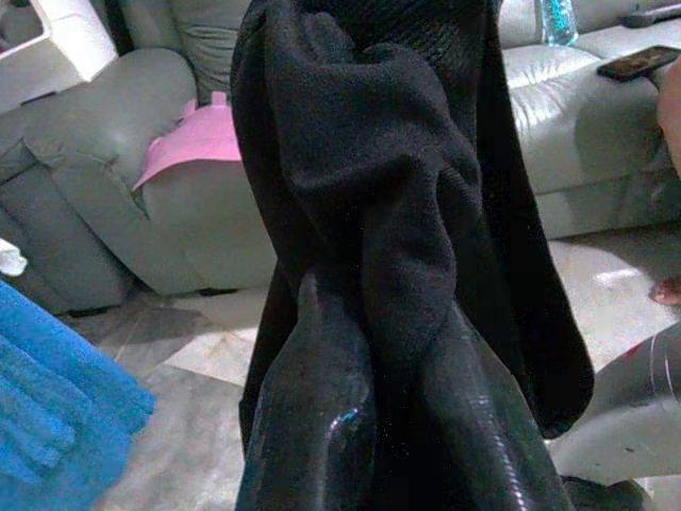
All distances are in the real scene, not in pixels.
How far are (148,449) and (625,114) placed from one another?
1.244 meters

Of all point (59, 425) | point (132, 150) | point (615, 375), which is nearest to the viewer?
point (615, 375)

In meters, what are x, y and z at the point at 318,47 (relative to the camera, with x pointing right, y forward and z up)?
(-0.005, 0.082, 0.040)

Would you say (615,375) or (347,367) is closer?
(347,367)

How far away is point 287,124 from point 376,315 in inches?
1.48

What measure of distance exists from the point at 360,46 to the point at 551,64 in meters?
1.223

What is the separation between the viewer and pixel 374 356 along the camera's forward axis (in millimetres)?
63

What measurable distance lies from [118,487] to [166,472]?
0.339 ft

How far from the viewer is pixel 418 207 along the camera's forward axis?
65 millimetres

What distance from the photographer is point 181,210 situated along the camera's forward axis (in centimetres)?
95.1

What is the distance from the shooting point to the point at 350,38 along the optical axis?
8.5 cm

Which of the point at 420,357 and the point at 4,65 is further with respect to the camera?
the point at 4,65

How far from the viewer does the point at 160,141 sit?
102.0cm

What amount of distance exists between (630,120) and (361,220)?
104.3 centimetres

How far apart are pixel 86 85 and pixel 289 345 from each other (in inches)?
49.23

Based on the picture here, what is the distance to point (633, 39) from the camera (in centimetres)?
111.4

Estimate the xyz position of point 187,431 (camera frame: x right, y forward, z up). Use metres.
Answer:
(-0.345, 0.952, -0.390)

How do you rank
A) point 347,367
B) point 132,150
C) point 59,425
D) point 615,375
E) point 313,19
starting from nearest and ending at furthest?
point 347,367
point 313,19
point 615,375
point 59,425
point 132,150

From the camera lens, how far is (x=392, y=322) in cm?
6.2

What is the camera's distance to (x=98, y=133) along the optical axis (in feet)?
2.970

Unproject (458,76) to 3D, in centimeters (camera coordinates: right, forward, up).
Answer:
(2.4, 8.7, 3.7)

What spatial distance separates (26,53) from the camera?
0.959 m
